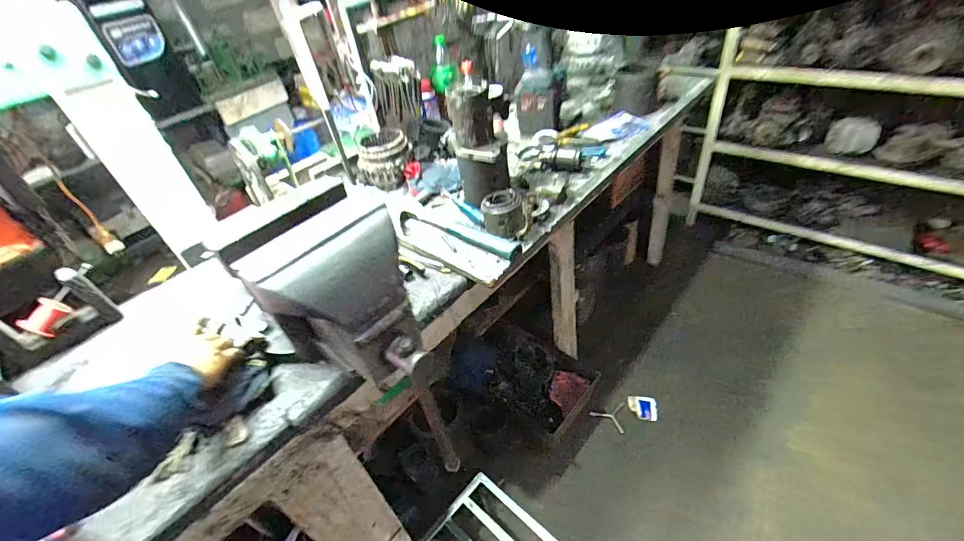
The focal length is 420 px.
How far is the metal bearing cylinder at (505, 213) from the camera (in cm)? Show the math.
Edge pixels: (506, 188), (506, 238)
Physical span ≈ 10.3 cm
Apparent span = 238 - 188 = 50 px
Distance = focal length · physical span / apparent span = 420 · 10.3 / 50 = 86.5 cm
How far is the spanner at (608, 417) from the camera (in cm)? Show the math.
Edge pixels: (588, 413), (624, 434)
Physical span ≈ 14.5 cm
Apparent span = √((624 - 588)² + (434 - 413)²) = 42 px
Distance = focal length · physical span / apparent span = 420 · 14.5 / 42 = 145.0 cm
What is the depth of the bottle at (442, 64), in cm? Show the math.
Edge pixels: (443, 34), (439, 94)
Physical span ≈ 16.9 cm
Apparent span = √((443 - 439)² + (94 - 34)²) = 60 px
Distance = focal length · physical span / apparent span = 420 · 16.9 / 60 = 118.3 cm
